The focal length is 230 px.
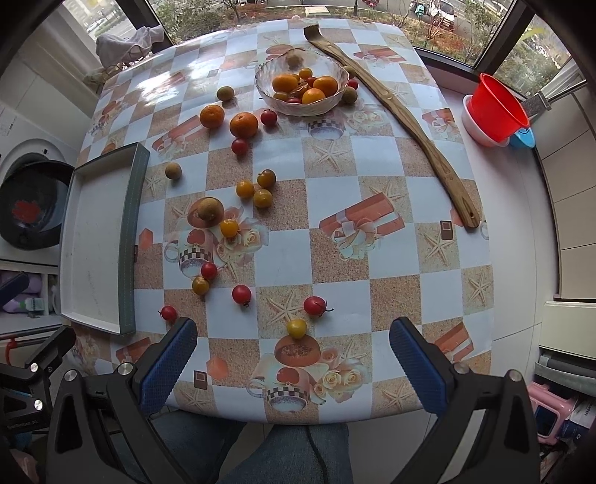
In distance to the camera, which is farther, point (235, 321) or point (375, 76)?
point (375, 76)

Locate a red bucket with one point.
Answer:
[498, 108]

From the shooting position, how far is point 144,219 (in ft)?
0.938

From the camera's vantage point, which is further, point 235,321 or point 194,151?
point 194,151

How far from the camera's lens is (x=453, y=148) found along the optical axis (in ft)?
0.836

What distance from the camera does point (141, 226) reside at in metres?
0.285

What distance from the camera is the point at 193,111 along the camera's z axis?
30.0cm

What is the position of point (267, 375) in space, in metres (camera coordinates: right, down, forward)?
(-0.030, 0.144, 0.245)

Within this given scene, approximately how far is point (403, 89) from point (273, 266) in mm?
355

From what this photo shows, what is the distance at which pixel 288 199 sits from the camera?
0.270 metres

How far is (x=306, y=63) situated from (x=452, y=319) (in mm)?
426

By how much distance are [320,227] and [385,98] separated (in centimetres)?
22.9

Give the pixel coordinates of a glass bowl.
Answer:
(327,104)

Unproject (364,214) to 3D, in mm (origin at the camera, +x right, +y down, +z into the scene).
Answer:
(86, -48, 260)

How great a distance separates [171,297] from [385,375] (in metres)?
0.289

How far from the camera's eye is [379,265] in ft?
0.831

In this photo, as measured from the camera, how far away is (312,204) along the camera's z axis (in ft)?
0.876

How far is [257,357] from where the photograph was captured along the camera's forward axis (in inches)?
9.90

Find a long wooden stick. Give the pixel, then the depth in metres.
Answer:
(400, 111), 0.260 metres

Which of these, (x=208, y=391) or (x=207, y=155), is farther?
(x=207, y=155)
